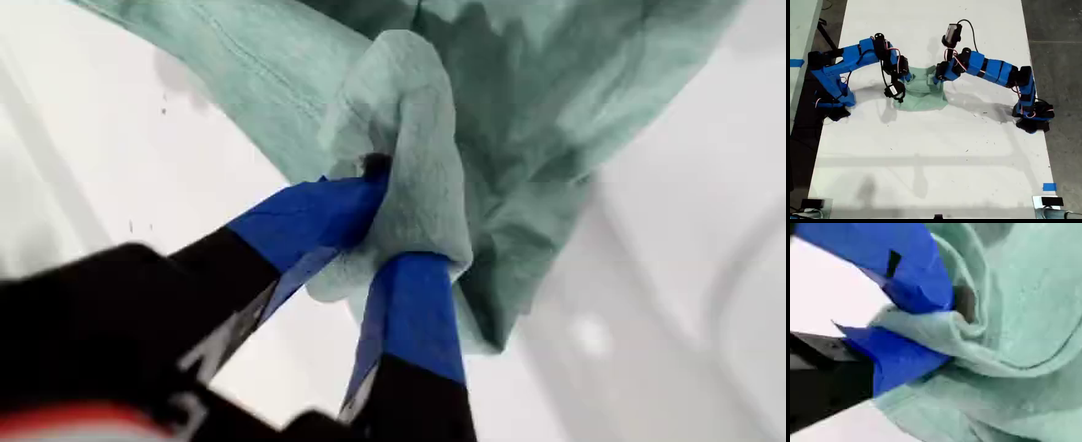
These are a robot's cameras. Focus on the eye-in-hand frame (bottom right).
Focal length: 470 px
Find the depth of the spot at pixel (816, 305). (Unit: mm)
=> The distance between the lens and the spot at pixel (816, 305) is 286 mm.
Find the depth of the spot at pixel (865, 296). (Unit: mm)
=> The distance between the lens and the spot at pixel (865, 296) is 260 mm.
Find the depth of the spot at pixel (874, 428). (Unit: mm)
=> The distance between the lens and the spot at pixel (874, 428) is 229 mm.
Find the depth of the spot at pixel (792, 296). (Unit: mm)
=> The distance between the lens and the spot at pixel (792, 296) is 304 mm.
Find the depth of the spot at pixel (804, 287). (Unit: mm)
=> The distance between the lens and the spot at pixel (804, 287) is 298 mm.
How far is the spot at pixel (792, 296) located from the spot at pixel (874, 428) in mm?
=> The vector from the spot at pixel (792, 296) to the spot at pixel (874, 428) has a length of 119 mm.
